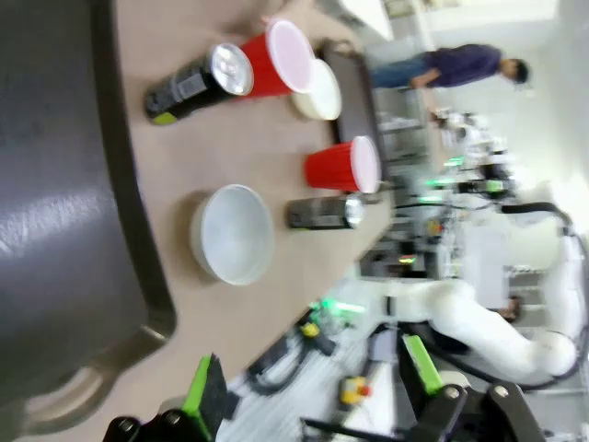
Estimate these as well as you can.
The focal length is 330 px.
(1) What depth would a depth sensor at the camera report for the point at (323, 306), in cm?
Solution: 91.6
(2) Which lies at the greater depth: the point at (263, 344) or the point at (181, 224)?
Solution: point at (263, 344)
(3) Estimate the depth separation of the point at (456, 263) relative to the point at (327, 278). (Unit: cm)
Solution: 228.8
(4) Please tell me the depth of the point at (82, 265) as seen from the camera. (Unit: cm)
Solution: 25.2
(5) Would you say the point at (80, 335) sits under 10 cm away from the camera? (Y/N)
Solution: N.
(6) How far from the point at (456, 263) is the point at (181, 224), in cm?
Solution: 308.9
